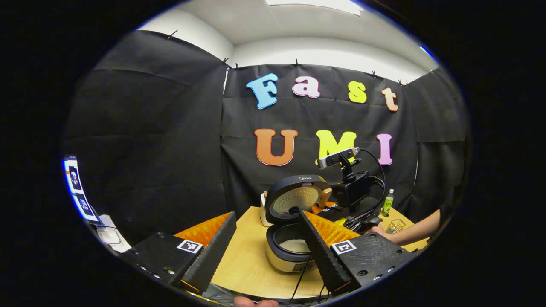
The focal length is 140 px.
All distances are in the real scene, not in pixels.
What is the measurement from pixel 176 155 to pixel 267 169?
2.119ft

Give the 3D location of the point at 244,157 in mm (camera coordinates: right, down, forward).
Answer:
(-212, 13, 1016)

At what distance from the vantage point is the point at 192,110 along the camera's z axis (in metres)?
0.764

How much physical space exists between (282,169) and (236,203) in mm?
495

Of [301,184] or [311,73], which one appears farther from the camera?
[311,73]

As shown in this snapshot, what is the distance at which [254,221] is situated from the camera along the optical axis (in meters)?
0.680

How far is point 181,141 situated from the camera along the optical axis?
0.719m

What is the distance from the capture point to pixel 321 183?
1.300ft

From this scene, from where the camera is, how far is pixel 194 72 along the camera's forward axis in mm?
682

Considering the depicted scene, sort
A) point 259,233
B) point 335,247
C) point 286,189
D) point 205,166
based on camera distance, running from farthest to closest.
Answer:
point 205,166 → point 259,233 → point 286,189 → point 335,247

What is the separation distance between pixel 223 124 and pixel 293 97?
1.973ft

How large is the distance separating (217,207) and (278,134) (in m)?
0.801

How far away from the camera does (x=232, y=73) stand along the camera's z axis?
101.0cm

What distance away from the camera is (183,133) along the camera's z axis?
725 mm

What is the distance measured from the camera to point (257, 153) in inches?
39.81

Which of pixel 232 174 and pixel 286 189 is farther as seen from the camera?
pixel 232 174

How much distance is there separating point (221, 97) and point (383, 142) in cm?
137.6

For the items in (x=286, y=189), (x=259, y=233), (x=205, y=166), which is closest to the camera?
(x=286, y=189)

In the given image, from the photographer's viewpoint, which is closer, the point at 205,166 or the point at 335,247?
the point at 335,247

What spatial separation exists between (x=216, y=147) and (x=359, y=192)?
952mm

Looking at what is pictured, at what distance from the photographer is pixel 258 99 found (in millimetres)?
1005

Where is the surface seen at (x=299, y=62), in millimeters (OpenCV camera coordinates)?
(256, -994, 972)

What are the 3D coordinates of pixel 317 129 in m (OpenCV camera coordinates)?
(0.333, -0.217, 0.956)
